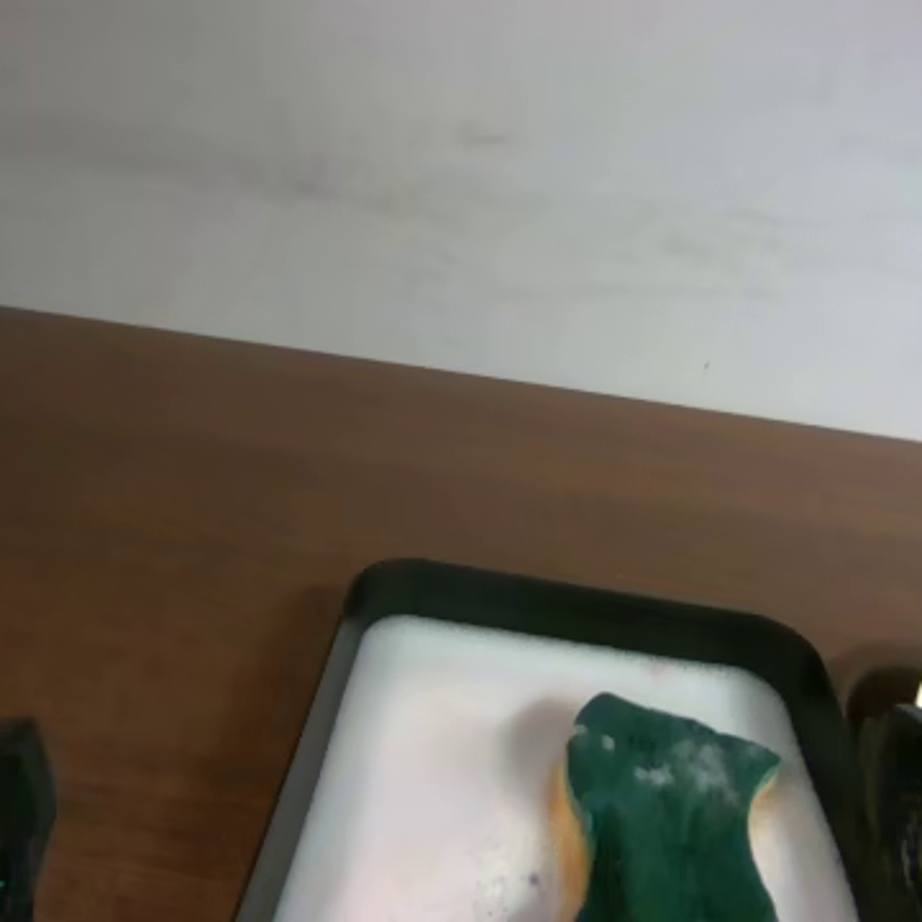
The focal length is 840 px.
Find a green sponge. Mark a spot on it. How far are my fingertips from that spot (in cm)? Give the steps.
Where the fingertips would meet: at (462, 757), depth ≈ 9.5 cm
Green sponge: at (662, 779), depth ≈ 26.5 cm
Forward = object depth - fingertip depth = 26.5 - 9.5 = 17.0 cm
Right of the fingertips ≈ 6.2 cm
Down from the fingertips ≈ 6.7 cm
Total distance = sqrt(forward^2 + right^2 + down^2) = sqrt(17.0^2 + 6.2^2 + 6.7^2) = 19.3 cm
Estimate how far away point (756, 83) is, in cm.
49.0
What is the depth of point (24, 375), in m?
0.521
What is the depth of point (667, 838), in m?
0.248
